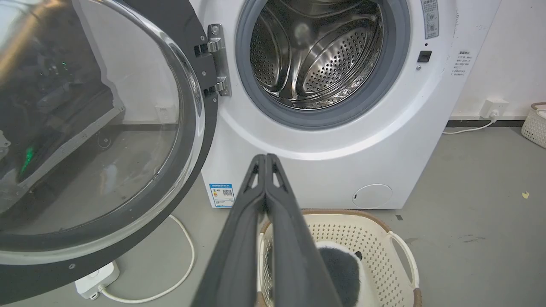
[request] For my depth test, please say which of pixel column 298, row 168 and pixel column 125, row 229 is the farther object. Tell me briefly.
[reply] That would be pixel column 298, row 168.
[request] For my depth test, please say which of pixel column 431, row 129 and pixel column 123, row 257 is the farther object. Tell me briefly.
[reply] That would be pixel column 123, row 257.
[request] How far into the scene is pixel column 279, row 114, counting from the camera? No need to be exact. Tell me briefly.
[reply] 49 cm.
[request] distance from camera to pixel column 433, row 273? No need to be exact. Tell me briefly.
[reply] It's about 52 cm away.
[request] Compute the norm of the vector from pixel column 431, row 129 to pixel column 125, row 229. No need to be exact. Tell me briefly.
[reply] They're about 61 cm apart.
